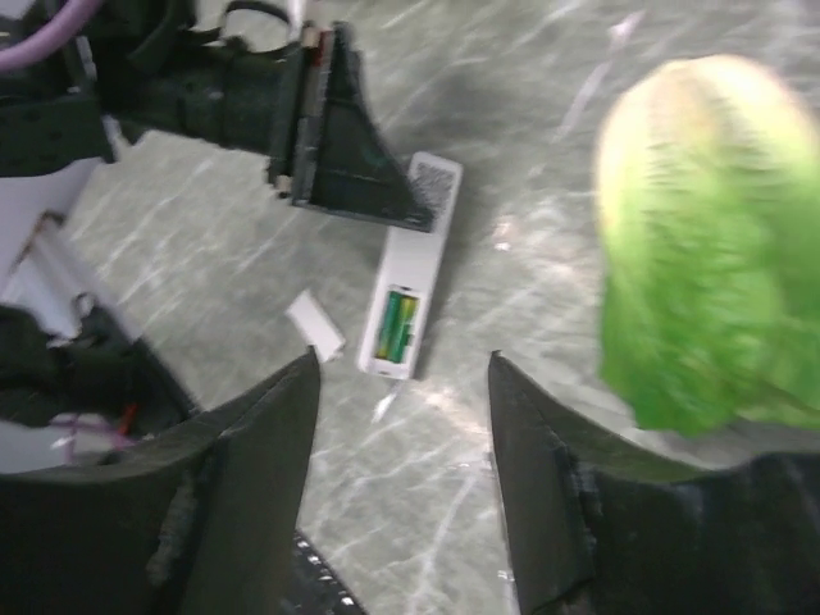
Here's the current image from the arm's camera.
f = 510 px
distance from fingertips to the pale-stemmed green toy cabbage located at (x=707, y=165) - 15.3 centimetres
